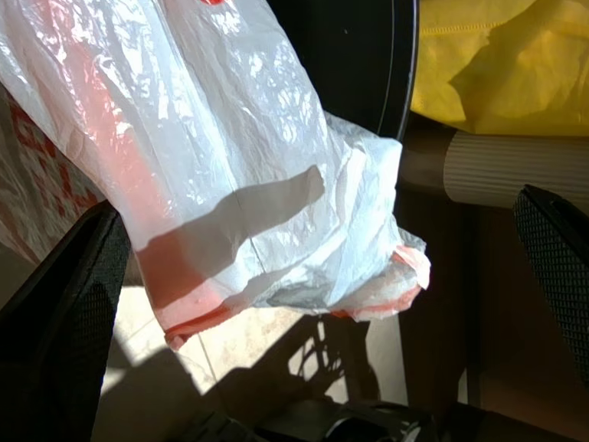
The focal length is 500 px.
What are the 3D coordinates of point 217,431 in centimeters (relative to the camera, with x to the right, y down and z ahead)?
(-8.2, 22.5, 52.8)

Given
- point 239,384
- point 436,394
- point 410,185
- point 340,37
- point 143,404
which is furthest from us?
point 436,394

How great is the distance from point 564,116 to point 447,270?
51.1cm

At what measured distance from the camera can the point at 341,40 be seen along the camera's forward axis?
0.338 metres

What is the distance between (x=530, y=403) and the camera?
124.6 cm

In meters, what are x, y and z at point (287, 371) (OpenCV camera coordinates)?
(-0.011, 0.224, 0.744)

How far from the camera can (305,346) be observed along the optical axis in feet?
2.533

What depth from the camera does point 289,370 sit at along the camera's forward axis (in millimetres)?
748

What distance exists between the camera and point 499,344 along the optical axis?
1.226 metres

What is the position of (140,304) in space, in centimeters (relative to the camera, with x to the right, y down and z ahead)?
(-16.3, 8.8, 52.4)

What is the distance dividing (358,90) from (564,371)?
1.086 metres

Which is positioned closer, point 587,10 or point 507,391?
point 587,10

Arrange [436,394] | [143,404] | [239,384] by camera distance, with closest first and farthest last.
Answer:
[143,404] → [239,384] → [436,394]

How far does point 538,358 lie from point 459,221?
385 millimetres

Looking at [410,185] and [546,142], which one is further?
[410,185]

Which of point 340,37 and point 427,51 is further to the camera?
point 427,51

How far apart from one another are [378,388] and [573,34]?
0.673 metres

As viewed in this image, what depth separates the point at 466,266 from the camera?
3.888 ft

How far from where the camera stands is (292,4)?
1.150ft

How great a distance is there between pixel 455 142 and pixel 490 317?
0.574 m

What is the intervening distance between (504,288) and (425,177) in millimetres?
466

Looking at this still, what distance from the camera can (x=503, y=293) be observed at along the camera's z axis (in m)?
1.163

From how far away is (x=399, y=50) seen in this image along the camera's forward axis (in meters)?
0.315
